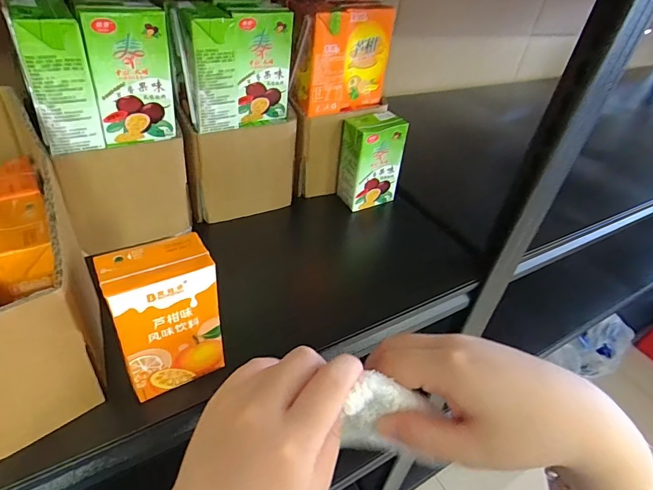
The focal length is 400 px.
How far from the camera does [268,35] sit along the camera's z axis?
39.0cm

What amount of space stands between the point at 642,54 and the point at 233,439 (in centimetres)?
208.1

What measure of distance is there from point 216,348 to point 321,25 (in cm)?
32.2

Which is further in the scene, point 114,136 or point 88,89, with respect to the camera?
point 114,136

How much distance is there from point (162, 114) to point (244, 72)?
0.093 metres

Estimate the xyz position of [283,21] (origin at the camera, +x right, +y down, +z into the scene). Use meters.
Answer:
(-0.043, -0.220, 0.388)

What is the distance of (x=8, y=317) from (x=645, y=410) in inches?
64.21

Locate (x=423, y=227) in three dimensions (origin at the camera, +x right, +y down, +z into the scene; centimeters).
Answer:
(12.7, -2.4, 53.5)

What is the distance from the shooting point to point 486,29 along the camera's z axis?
1183mm

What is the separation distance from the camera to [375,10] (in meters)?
0.431

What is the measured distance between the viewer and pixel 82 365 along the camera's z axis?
0.253m

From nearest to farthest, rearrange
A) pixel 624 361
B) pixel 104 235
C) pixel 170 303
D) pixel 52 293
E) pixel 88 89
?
pixel 52 293 → pixel 170 303 → pixel 88 89 → pixel 104 235 → pixel 624 361

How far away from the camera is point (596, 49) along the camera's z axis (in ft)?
0.992

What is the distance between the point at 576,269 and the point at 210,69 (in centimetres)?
105.1

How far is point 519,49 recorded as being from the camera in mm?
1149

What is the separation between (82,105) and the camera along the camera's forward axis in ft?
1.034

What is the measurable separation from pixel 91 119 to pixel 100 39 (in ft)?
0.208

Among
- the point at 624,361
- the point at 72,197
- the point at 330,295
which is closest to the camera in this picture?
the point at 72,197

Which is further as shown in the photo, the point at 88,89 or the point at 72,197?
the point at 72,197

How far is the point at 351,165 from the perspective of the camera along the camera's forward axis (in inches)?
18.81

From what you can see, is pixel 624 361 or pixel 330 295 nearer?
pixel 330 295

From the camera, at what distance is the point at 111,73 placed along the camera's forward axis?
0.328m

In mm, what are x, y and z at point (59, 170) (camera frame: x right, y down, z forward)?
(-226, -63, 332)
